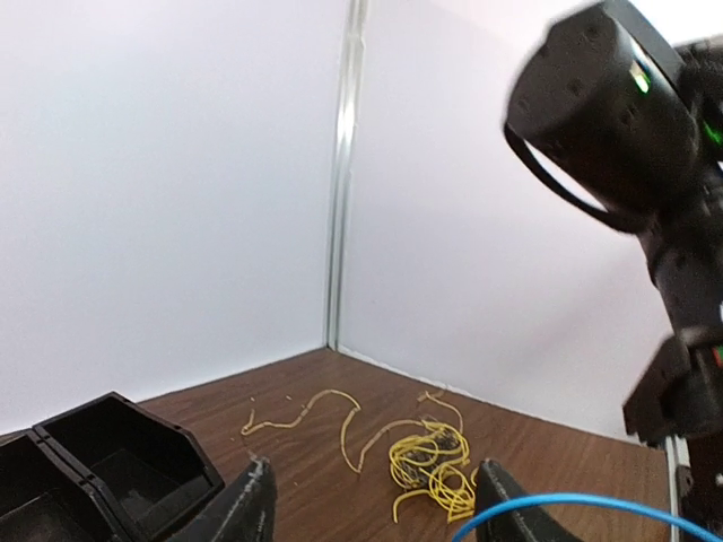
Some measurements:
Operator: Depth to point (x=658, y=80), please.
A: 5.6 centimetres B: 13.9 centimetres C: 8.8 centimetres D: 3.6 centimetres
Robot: C
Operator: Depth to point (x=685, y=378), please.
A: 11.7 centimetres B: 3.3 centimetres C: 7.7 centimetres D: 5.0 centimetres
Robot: C
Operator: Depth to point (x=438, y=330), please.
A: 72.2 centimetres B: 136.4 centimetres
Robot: A
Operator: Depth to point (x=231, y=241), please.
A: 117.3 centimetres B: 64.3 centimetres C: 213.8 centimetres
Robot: B
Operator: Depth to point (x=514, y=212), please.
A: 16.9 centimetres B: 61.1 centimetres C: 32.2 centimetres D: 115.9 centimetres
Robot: B
